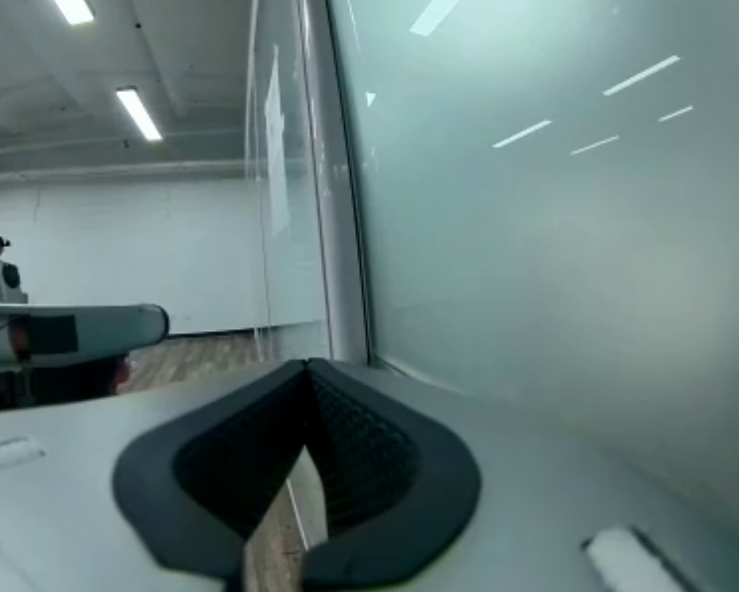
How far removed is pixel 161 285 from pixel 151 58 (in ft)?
8.815

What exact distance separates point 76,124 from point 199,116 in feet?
5.957

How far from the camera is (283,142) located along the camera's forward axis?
22.02 inches

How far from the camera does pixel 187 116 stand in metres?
3.007

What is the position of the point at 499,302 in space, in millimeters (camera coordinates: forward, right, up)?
(204, 87, -7)

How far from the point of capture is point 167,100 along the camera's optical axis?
8.783 ft

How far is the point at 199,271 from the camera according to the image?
10.937ft

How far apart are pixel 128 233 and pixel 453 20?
4.097 metres

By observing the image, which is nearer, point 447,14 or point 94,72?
point 447,14

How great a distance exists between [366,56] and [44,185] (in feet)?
15.446

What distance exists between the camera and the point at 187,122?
3.015m

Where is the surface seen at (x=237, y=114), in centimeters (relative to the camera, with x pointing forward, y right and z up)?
(328.3, -176.6, 243.2)

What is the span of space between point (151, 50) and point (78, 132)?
71.28 inches

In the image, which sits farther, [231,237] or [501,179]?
[231,237]

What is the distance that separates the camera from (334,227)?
35.5 centimetres

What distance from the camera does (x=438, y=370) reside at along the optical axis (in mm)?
276

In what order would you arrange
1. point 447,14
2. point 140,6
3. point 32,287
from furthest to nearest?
point 32,287 > point 140,6 > point 447,14

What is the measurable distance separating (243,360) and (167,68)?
3.317m

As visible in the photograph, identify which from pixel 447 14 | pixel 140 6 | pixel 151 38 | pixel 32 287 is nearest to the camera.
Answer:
pixel 447 14

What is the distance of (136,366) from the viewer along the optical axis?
2.345 meters

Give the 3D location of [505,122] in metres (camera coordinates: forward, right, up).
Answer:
(0.163, 0.090, 0.102)

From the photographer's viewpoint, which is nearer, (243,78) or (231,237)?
(243,78)

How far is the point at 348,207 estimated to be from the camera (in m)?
0.359
